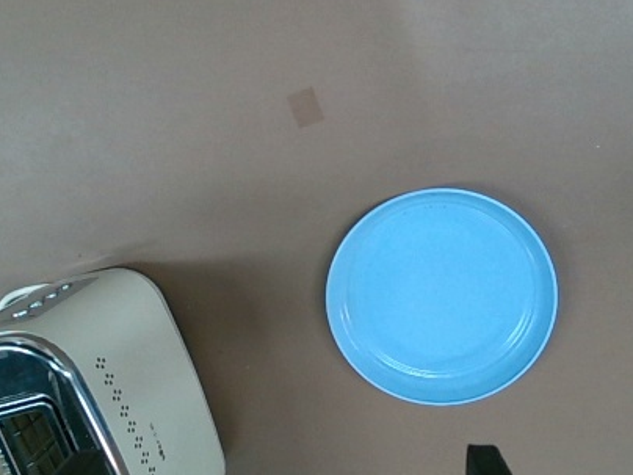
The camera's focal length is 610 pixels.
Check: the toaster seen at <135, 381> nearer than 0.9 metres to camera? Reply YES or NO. YES.
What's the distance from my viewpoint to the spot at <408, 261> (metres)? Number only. 0.534
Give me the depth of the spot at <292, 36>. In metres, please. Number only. 0.509
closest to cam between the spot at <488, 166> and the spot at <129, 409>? spot at <129, 409>
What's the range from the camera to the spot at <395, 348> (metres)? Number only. 0.554
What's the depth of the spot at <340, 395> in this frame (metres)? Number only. 0.582
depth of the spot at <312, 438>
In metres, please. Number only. 0.597
